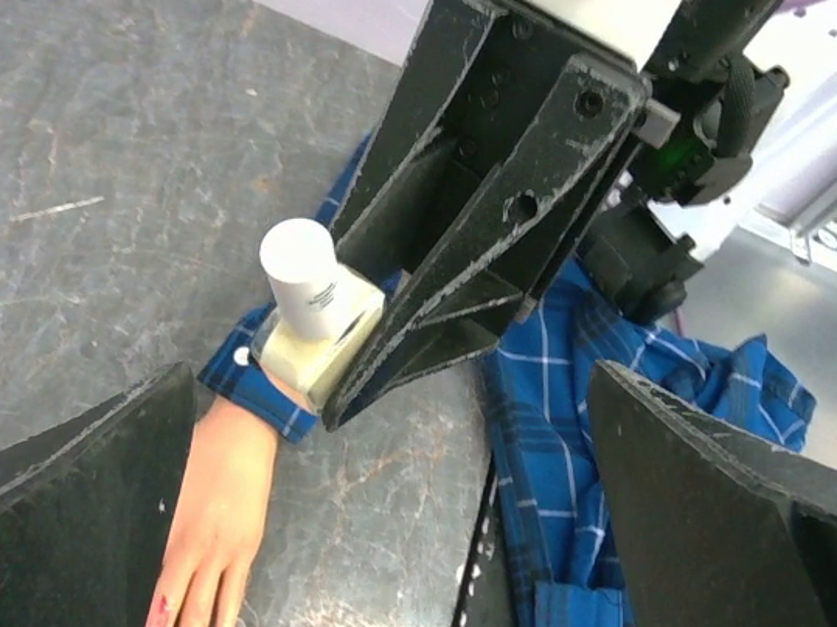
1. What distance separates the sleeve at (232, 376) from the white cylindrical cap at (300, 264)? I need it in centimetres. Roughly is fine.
about 32 cm
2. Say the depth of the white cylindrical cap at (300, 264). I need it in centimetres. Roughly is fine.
about 14 cm
